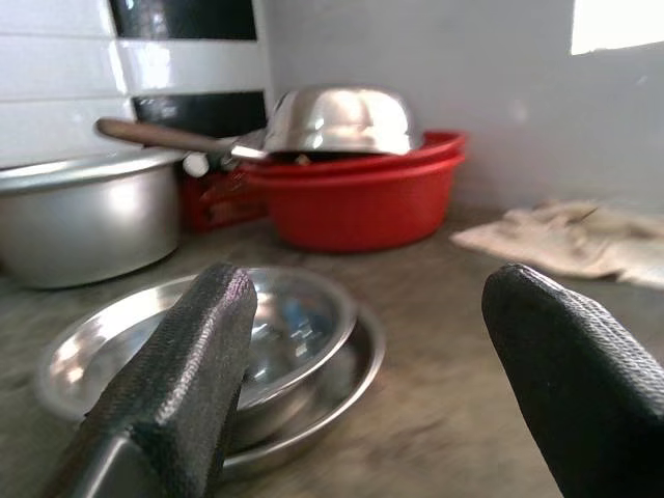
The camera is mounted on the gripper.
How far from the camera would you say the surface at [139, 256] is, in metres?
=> About 0.474 metres
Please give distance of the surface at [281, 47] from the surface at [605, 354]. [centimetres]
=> About 92.7 centimetres
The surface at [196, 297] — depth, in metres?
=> About 0.078 metres
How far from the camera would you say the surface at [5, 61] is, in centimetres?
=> About 65.3 centimetres
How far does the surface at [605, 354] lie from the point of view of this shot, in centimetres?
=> About 6.4 centimetres
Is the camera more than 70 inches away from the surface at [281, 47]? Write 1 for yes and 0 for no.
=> 0
